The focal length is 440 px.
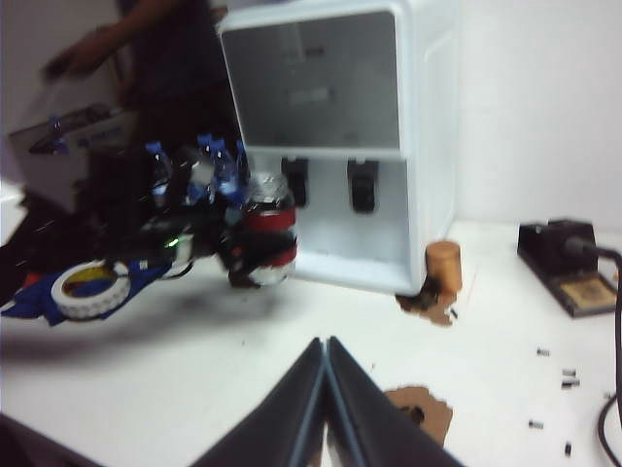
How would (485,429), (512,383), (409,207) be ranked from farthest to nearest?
1. (409,207)
2. (512,383)
3. (485,429)

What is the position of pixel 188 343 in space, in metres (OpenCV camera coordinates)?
(-0.177, 0.153, 0.611)

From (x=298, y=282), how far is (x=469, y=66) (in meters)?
0.425

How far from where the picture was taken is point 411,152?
52.7 centimetres

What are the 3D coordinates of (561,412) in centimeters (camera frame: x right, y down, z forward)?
(24.5, 17.9, 44.4)

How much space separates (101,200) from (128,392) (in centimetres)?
25.3

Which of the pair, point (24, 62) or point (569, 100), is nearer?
point (569, 100)

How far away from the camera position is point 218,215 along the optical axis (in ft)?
1.627

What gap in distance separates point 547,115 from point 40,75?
2.207 meters

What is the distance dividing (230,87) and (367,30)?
200 mm

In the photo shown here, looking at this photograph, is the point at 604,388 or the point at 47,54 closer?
the point at 604,388

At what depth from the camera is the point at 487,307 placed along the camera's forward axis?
59.2 cm

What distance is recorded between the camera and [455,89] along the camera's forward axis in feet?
2.208

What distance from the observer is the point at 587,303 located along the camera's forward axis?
0.554 meters

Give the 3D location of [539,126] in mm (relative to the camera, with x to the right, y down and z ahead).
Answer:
(341, -161, 679)

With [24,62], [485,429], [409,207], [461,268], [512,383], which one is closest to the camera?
[485,429]

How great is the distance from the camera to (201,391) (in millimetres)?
533

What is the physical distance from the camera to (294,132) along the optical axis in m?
0.568

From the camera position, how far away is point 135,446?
1.572ft

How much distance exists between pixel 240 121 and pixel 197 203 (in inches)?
6.52

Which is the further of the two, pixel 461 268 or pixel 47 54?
pixel 47 54

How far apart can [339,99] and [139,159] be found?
23.3cm

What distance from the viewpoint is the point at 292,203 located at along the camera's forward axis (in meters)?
0.521
